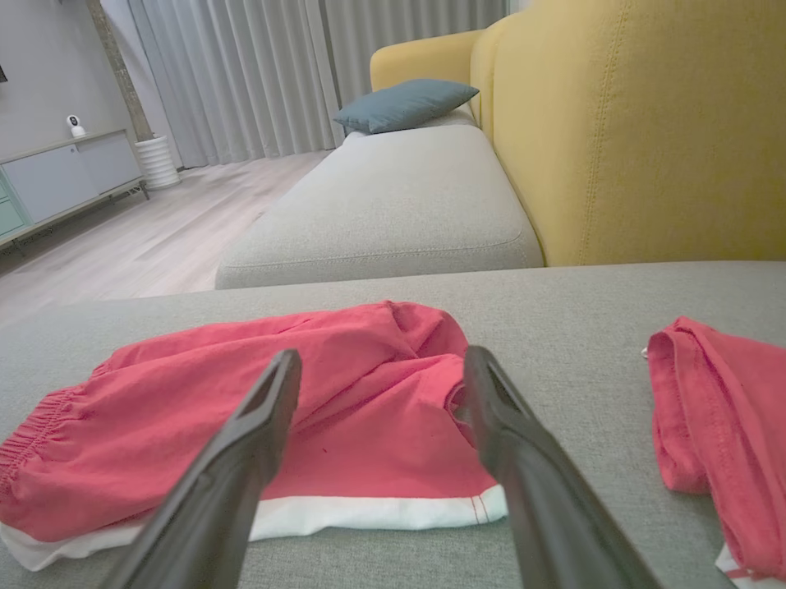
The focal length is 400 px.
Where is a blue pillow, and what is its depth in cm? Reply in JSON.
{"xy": [403, 105], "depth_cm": 154.7}
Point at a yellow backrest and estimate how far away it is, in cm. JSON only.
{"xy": [677, 112], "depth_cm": 41.9}
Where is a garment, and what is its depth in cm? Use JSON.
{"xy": [775, 417], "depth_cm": 18.9}
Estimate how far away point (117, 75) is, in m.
2.896
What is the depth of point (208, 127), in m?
3.686
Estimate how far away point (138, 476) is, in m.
0.217
